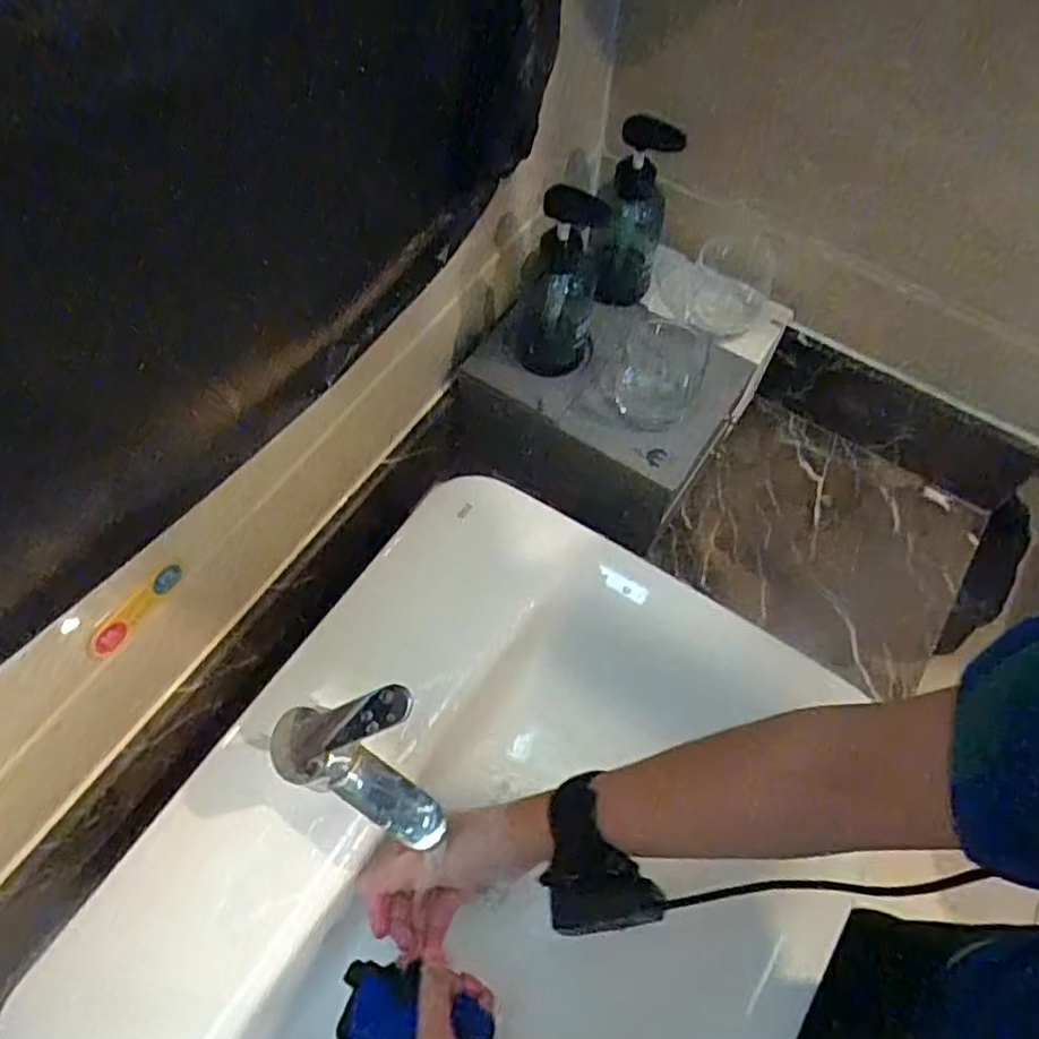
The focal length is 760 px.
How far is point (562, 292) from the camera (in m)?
0.612
